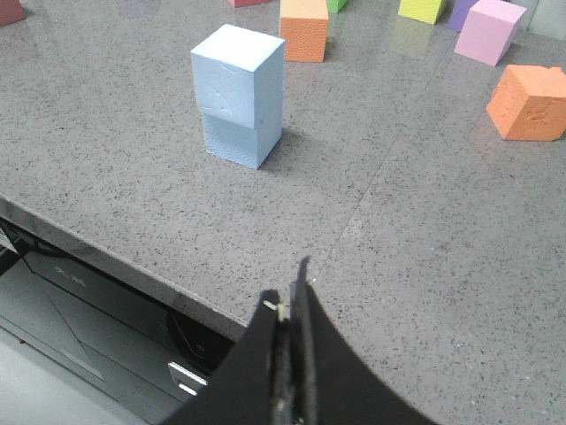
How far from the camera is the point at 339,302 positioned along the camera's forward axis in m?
0.345

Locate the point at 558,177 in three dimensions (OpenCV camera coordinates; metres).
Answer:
(0.288, -0.025, 0.455)

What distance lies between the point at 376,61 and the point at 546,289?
0.362 meters

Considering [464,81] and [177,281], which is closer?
[177,281]

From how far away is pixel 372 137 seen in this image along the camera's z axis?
0.484 meters

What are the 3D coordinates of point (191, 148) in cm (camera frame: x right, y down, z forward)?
(-9.4, -5.7, 46.0)

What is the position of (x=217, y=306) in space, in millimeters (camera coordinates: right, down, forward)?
(-48, 81, 338)

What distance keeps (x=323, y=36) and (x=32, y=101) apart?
355 millimetres

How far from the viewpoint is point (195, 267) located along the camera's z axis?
36.1 cm

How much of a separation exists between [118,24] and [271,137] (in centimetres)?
34.6

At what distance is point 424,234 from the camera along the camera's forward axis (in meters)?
0.395

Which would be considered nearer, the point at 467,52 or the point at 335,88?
the point at 335,88

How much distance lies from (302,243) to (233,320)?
9.1cm

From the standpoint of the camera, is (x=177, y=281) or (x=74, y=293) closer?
(x=177, y=281)

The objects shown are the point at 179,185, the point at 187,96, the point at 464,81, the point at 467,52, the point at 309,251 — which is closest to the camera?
the point at 309,251

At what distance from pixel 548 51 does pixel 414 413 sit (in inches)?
28.65

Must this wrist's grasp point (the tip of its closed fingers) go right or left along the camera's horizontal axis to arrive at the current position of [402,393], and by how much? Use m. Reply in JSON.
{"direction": "right", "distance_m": 0.081}

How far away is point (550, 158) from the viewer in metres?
0.475

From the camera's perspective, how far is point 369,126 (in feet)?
1.637

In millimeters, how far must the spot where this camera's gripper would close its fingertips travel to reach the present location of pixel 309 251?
261

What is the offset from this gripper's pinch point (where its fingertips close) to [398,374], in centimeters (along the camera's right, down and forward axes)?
(8.0, 8.9, 19.2)

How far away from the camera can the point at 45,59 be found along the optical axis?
55.8 cm

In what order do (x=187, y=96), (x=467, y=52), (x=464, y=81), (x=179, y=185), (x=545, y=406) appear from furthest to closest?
(x=467, y=52)
(x=464, y=81)
(x=187, y=96)
(x=179, y=185)
(x=545, y=406)

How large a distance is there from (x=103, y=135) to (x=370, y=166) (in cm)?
28.4

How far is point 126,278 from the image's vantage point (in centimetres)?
38.7

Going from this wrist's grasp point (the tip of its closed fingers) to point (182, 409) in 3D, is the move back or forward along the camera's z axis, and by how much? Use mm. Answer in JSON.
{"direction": "back", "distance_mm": 51}

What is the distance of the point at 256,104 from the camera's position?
378mm
